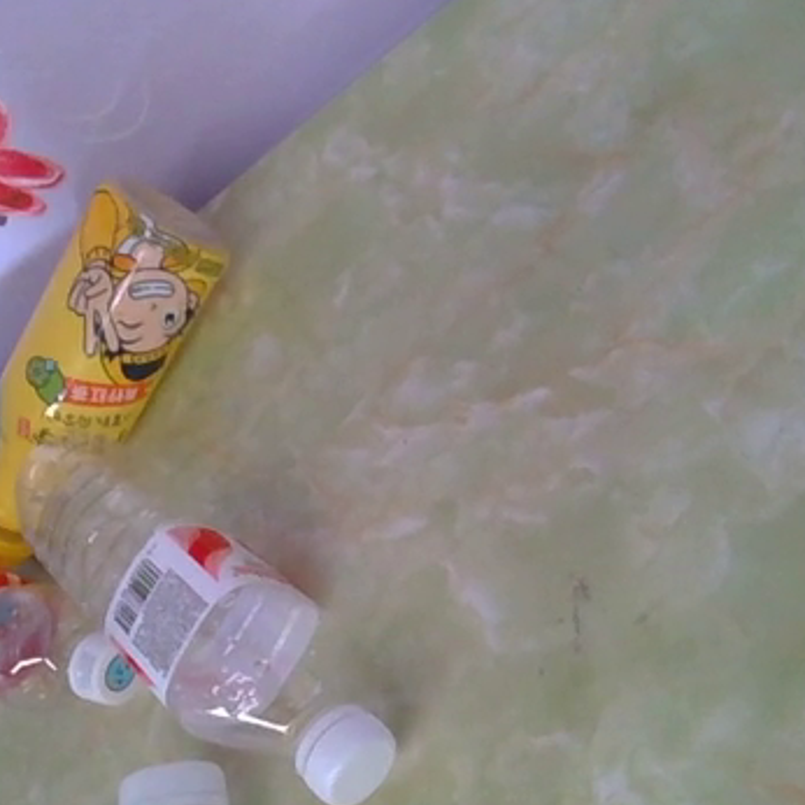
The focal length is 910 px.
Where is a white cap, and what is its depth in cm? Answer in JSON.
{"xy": [347, 747], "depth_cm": 29.6}
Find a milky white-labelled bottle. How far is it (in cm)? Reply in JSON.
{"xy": [212, 627], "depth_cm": 32.2}
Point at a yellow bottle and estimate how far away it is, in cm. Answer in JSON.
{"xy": [140, 266], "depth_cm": 40.2}
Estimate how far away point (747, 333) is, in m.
0.298
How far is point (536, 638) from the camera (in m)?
0.313
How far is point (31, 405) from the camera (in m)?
0.430
